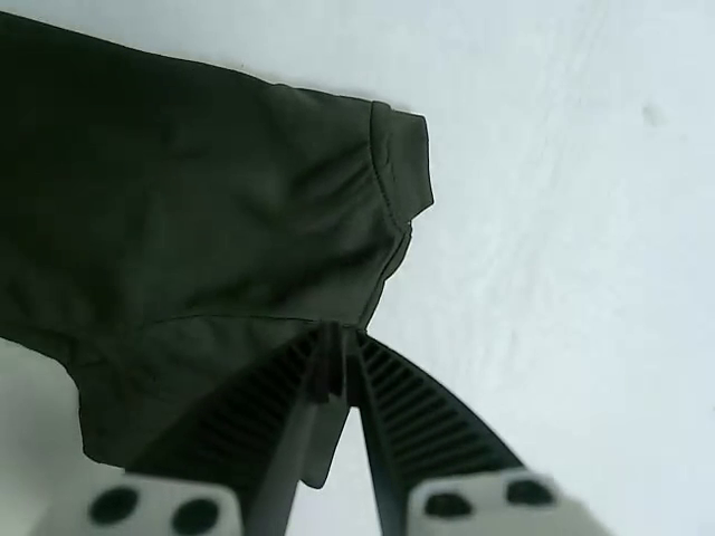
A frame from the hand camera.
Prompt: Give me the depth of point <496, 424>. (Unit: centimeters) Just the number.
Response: 26.7

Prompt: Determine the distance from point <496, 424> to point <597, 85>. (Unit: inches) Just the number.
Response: 6.9

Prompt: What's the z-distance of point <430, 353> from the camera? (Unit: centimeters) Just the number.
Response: 26.0

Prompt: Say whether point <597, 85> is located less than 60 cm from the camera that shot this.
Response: yes

